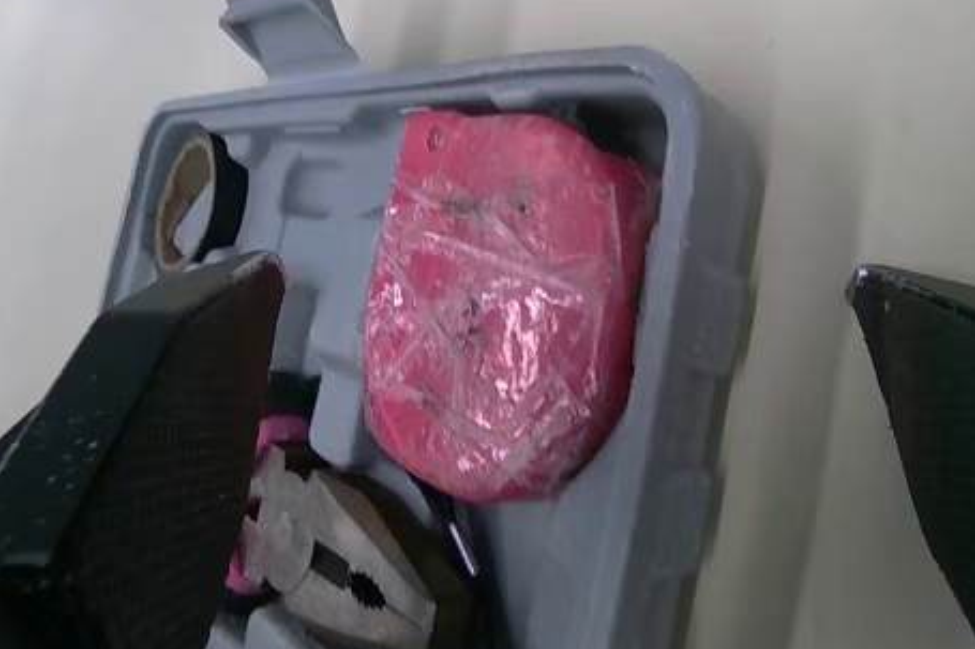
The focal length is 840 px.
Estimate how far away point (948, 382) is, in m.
0.081
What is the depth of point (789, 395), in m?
0.107
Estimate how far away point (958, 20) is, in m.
0.101
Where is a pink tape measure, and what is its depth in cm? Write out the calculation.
Pixel: (498, 296)
Opposite edges: (474, 502), (530, 114)
Apparent span = sqrt((530 - 474)^2 + (502 - 114)^2) = 392 px
True span: about 5.7 cm
Distance = focal length * true span / apparent span = 840 * 5.7 / 392 = 12.2 cm
